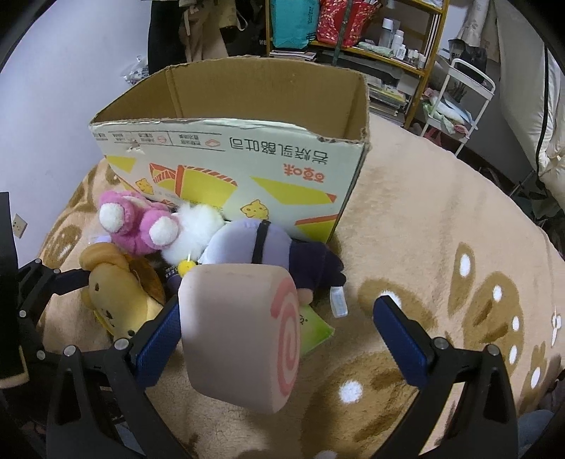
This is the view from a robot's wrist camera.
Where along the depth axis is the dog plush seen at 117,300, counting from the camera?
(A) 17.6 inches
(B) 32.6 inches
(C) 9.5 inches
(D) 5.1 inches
D
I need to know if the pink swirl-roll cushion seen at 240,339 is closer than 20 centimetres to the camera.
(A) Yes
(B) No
A
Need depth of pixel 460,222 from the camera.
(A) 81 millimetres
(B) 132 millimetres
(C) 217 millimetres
C
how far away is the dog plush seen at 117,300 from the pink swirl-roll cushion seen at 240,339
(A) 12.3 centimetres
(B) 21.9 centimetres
A
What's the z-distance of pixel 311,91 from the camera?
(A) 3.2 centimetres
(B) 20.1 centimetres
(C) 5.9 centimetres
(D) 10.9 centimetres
B
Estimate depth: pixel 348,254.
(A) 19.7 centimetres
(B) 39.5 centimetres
A
